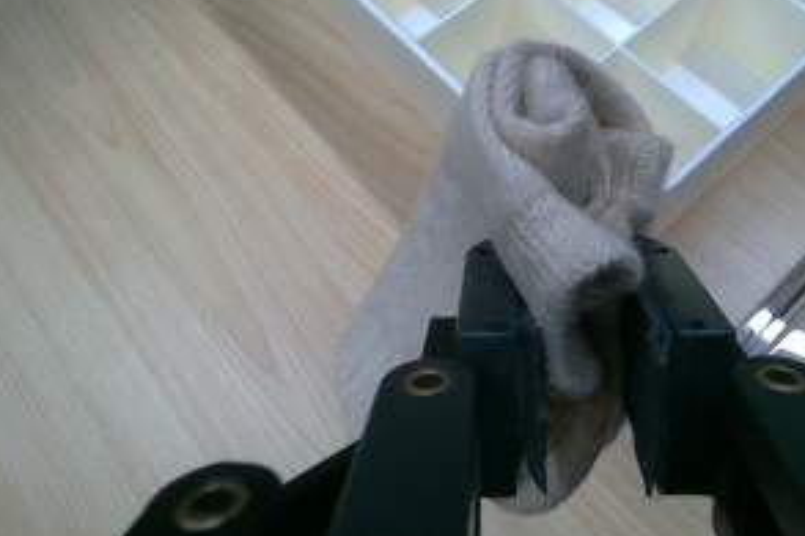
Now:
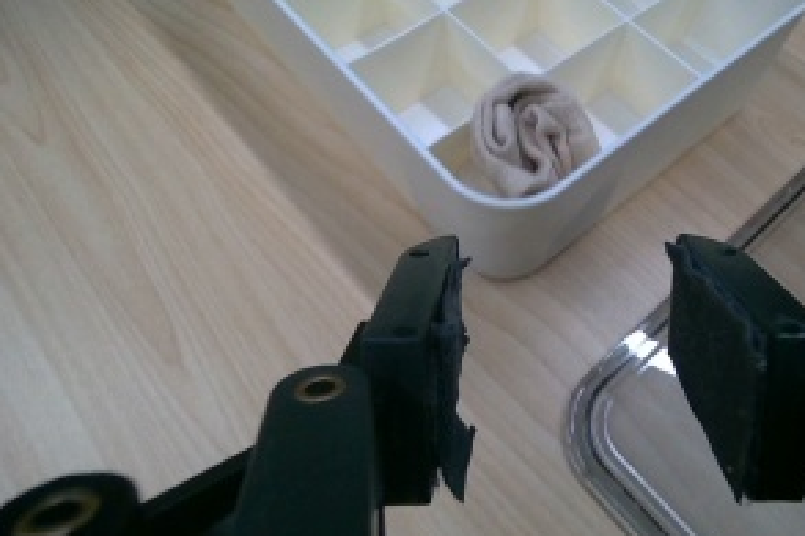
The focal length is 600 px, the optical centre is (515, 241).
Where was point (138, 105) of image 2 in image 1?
[203, 97]
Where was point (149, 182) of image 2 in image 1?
[223, 180]
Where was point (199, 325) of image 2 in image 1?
[290, 330]
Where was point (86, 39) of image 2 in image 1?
[144, 29]
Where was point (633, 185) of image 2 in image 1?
[743, 151]
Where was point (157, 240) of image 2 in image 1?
[239, 241]
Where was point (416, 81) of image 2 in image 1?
[490, 47]
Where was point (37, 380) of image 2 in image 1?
[142, 393]
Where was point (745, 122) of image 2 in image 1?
out of view
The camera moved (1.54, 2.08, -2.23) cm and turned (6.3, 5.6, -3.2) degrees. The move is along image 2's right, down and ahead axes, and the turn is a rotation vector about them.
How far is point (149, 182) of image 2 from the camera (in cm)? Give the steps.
Same point in image 1: (223, 180)
Lens distortion: small
With the camera's turn undone = (223, 180) rotated by (-6.3, -5.6, 3.2) degrees = (151, 226)
Disparity in y = 226 - 182 = 44 px
Pixels from centre = 226 - 241 = -15 px
Depth = (focal length * move down - pixels from centre * move ahead) / disparity = (600 * 2.08 - (-15) * (-2.23)) / 44 = (1248 - 33.45) / 44 = 1214.55 / 44 = 27.6 cm
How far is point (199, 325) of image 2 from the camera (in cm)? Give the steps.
Same point in image 1: (290, 330)
Lens distortion: small
With the camera's turn undone = (290, 330) rotated by (-6.3, -5.6, 3.2) degrees = (207, 389)
Disparity in y = 389 - 325 = 64 px
Pixels from centre = 389 - 241 = 148 px
Depth = (focal length * move down - pixels from centre * move ahead) / disparity = (600 * 2.08 - 148 * (-2.23)) / 64 = (1248 - (-330.04)) / 64 = 1578.04 / 64 = 24.7 cm
